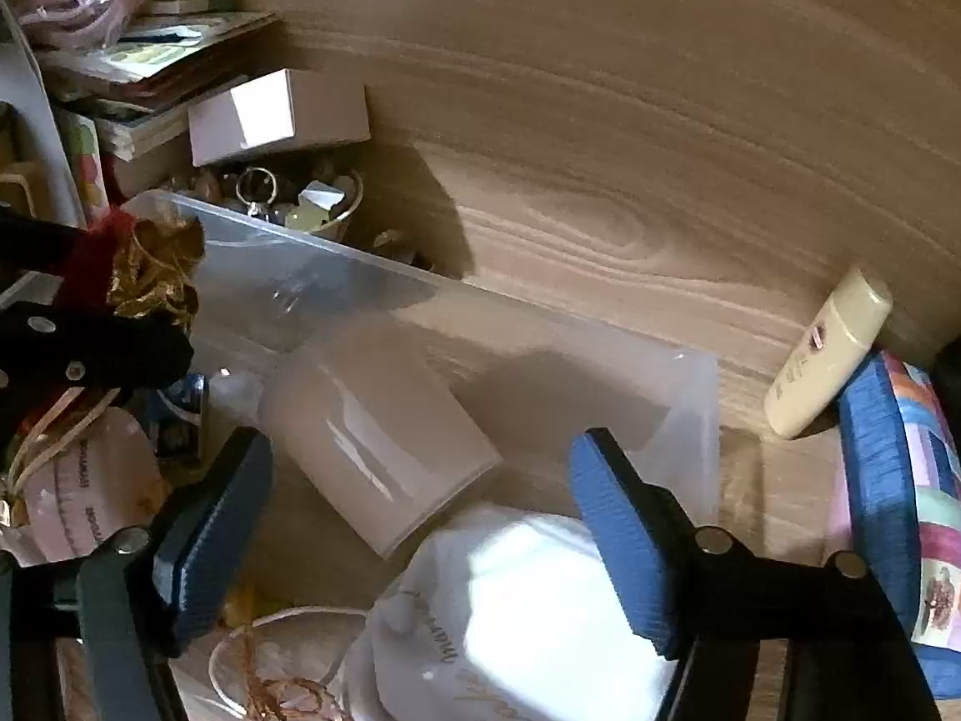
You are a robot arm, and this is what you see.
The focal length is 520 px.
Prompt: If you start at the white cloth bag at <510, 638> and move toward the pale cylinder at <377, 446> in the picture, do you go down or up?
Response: up

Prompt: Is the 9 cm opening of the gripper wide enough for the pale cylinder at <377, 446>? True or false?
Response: true

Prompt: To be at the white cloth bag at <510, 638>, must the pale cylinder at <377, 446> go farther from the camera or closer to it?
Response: closer

